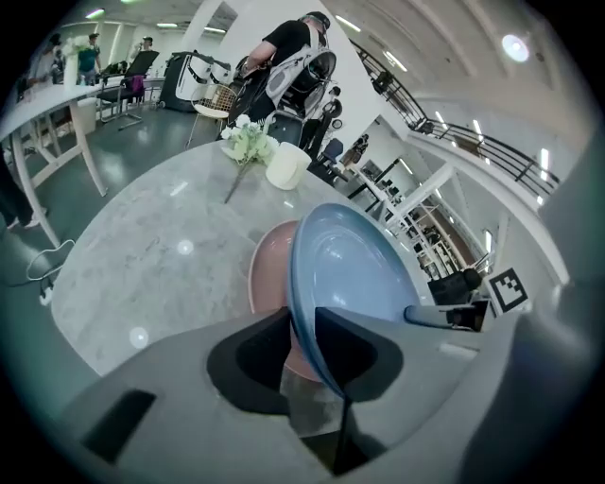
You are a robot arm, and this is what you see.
Q1. Give me the depth of the spot at (368, 234). I need it in mm.
A1. 207

Q2. Give me the depth of the spot at (257, 265). I need it in mm.
A2. 171

Q3. Give me the depth of the spot at (299, 121). I need it in mm.
A3. 795

Q4. Give me the depth of the spot at (208, 167). I need it in mm.
A4. 246

Q5. Give me the depth of the spot at (341, 138). I need it in mm.
A5. 2947

